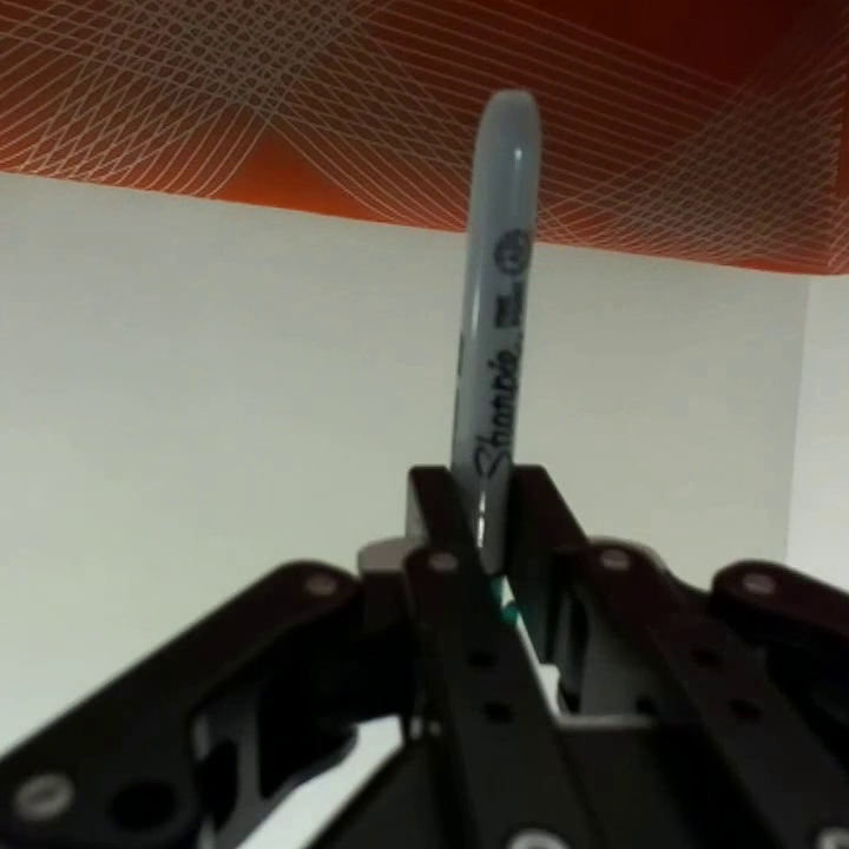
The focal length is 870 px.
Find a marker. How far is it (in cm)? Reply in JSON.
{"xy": [507, 143], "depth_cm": 14.7}
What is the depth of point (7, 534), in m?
0.924
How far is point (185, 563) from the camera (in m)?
0.990
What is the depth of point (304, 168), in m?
0.863
